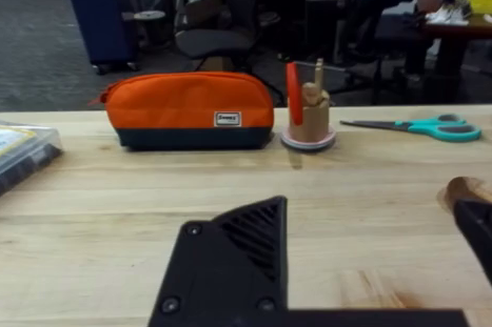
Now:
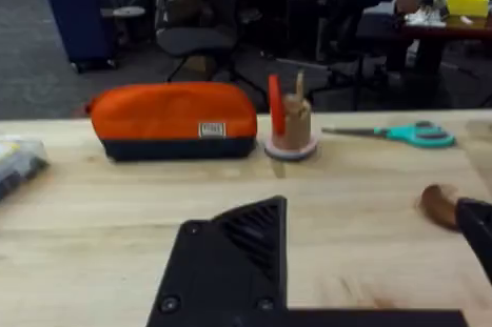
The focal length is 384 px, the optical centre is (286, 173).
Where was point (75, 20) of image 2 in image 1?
[97, 23]
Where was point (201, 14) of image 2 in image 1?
[220, 16]
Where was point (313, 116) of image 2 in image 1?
[331, 109]
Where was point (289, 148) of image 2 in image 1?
[306, 140]
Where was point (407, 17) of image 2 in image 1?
[428, 16]
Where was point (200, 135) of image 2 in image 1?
[215, 124]
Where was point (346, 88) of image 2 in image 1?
[363, 90]
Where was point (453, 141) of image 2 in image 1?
[479, 135]
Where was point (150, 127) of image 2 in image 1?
[164, 116]
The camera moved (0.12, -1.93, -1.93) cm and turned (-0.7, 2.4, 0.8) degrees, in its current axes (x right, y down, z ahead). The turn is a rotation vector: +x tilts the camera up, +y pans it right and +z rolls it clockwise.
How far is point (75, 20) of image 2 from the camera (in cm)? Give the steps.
In image 1: (97, 23)
Lens distortion: small
With the camera's turn undone = (97, 23) rotated by (0.7, -2.4, -0.8) degrees = (73, 17)
Disparity in y = 17 - 20 = -3 px, too small to triangulate
Depth ≈ 293.0 cm
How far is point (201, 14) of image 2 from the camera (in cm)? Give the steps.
In image 1: (220, 16)
Lens distortion: small
With the camera's turn undone = (220, 16) rotated by (0.7, -2.4, -0.8) degrees = (201, 10)
Disparity in y = 10 - 14 = -4 px, too small to triangulate
Depth ≈ 333.5 cm
